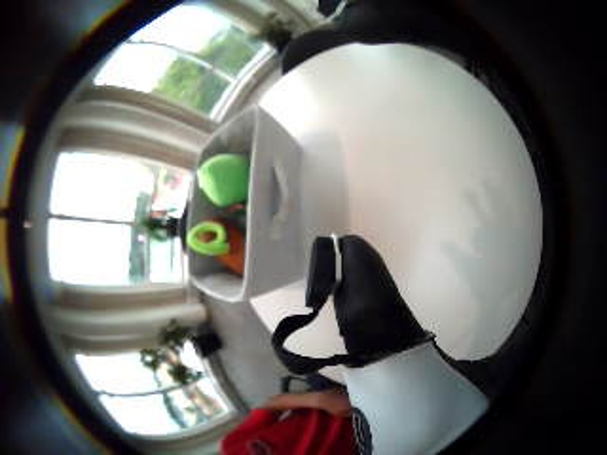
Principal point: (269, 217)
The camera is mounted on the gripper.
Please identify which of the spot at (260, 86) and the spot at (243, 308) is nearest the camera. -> spot at (243, 308)
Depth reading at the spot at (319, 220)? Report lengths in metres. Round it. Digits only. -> 0.3
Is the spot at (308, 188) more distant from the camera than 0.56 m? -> No
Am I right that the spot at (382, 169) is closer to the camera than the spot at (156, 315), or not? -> Yes
